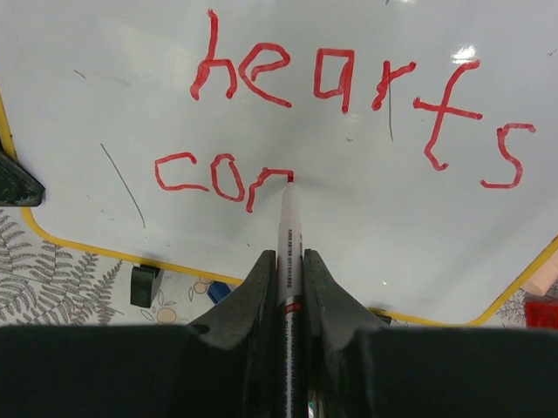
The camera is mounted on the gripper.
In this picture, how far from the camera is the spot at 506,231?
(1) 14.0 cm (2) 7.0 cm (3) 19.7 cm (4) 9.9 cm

3

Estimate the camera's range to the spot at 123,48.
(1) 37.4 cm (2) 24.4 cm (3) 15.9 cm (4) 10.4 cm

3

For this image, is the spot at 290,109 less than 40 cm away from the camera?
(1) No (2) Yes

2

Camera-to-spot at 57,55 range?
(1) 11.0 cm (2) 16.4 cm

2

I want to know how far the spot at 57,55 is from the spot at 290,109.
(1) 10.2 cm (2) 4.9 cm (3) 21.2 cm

1

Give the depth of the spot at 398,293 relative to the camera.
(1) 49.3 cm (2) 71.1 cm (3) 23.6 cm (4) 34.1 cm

3

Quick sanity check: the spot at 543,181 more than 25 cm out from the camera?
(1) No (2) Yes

1

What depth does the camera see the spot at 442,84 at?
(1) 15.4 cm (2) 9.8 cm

1

